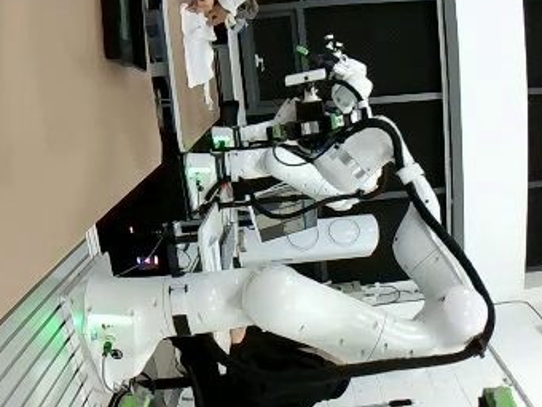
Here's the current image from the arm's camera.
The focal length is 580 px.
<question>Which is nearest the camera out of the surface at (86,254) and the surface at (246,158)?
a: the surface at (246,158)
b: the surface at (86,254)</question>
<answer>b</answer>
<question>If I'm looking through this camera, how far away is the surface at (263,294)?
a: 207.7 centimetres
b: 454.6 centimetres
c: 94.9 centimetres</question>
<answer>c</answer>
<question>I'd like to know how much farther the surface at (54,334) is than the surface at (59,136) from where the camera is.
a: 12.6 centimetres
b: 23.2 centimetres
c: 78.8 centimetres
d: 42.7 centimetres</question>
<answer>b</answer>
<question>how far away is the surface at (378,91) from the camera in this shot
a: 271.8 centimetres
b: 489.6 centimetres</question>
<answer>b</answer>
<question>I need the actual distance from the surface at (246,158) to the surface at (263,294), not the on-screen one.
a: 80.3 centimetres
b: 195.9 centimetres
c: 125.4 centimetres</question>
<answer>c</answer>
